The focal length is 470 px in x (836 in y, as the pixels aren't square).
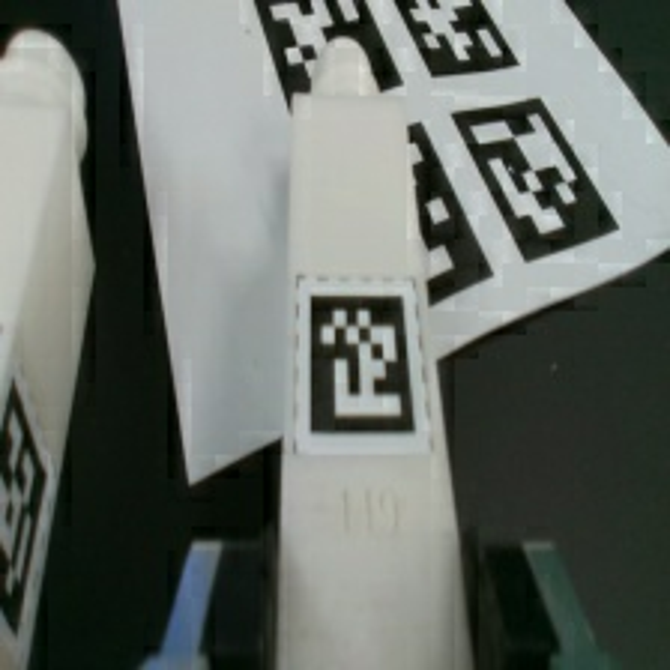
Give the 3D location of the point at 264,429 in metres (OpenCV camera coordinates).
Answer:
(-0.019, 0.014, 0.121)

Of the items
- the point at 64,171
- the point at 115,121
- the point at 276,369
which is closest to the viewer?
the point at 64,171

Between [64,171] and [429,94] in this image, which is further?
[429,94]

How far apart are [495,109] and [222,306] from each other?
0.124 meters

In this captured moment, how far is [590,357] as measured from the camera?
5.87 inches

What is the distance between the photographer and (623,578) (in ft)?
0.397

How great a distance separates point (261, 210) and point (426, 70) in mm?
86

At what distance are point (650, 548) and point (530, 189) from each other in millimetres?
82

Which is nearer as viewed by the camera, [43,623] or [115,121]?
[43,623]

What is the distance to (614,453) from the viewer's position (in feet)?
0.446

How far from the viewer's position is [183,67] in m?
0.174

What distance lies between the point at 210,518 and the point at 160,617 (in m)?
0.016

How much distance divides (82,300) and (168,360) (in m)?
0.023

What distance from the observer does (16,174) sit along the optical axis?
10.0 cm

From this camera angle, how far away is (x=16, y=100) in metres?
0.112

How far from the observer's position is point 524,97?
202mm

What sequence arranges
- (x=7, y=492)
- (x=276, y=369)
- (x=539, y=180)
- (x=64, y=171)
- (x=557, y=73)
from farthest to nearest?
(x=557, y=73)
(x=539, y=180)
(x=276, y=369)
(x=64, y=171)
(x=7, y=492)

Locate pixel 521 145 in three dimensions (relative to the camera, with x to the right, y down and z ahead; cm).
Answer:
(7.2, -4.1, 18.8)

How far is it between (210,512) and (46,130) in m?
0.061

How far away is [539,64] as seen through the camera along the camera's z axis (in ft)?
0.706

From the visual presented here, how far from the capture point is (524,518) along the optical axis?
12.3 cm

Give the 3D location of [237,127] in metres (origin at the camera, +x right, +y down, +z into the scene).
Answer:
(-0.036, -0.040, 0.166)
